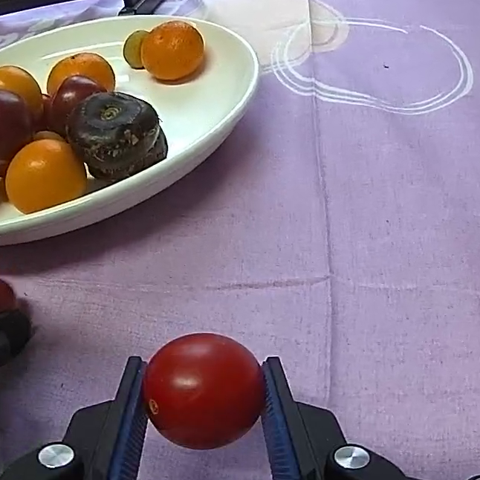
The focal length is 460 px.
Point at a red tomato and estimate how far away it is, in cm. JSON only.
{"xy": [203, 384], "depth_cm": 10.3}
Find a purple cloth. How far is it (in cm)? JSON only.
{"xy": [472, 260], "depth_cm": 17.6}
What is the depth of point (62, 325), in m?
0.186
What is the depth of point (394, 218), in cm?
19.9
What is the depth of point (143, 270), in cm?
20.2
